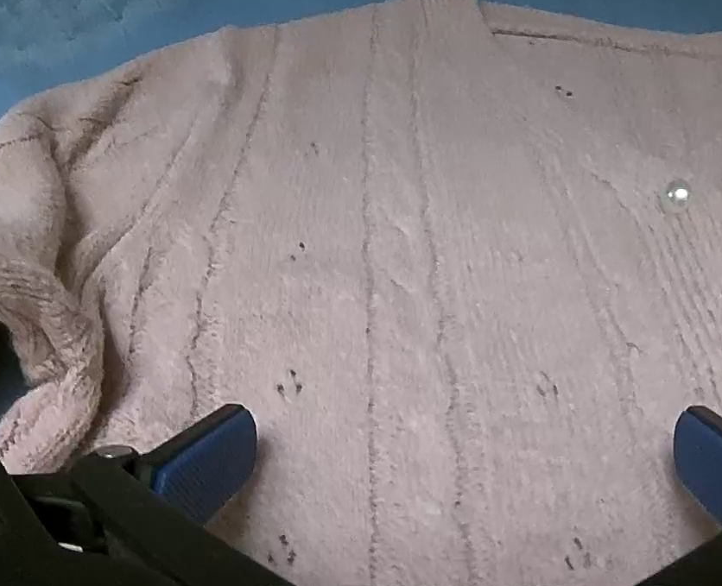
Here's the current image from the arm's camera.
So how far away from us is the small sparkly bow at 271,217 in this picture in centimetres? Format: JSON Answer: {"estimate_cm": null}
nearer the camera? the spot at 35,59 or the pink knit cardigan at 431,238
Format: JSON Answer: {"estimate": "pink knit cardigan at 431,238"}
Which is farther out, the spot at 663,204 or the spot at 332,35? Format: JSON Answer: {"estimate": "spot at 332,35"}
